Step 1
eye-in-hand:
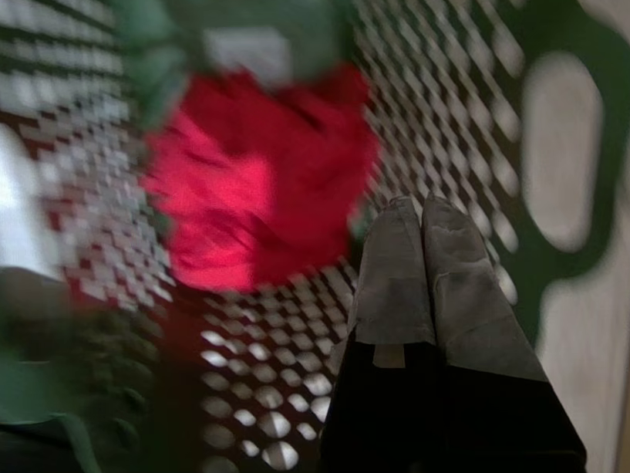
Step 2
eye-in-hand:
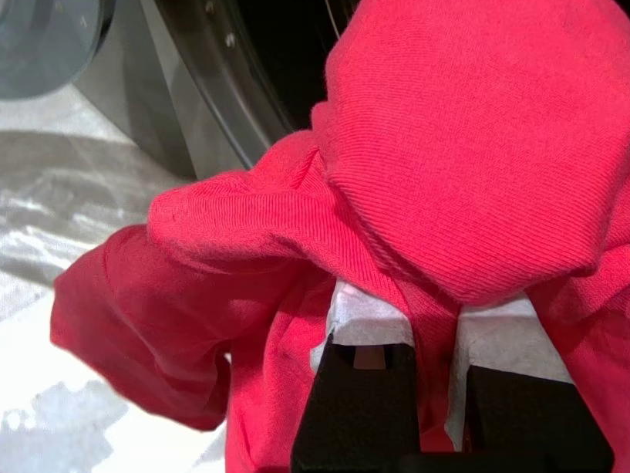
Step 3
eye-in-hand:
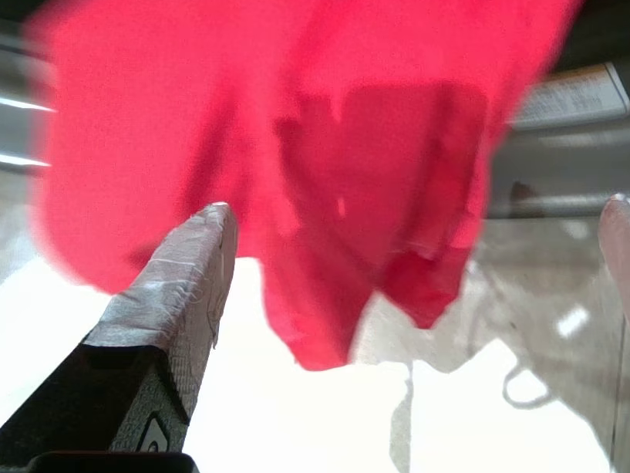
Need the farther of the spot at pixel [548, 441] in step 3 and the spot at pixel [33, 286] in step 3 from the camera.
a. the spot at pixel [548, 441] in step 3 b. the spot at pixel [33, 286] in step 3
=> b.
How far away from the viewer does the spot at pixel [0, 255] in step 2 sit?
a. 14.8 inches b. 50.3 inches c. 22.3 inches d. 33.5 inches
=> d.
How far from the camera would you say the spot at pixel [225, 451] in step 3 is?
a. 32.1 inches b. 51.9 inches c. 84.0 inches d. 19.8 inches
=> d.
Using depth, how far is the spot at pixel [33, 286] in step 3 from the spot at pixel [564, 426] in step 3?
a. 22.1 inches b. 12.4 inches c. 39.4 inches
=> a.
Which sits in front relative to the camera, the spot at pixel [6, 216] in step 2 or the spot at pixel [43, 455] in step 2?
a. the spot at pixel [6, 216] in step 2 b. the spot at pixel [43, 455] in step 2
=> b.
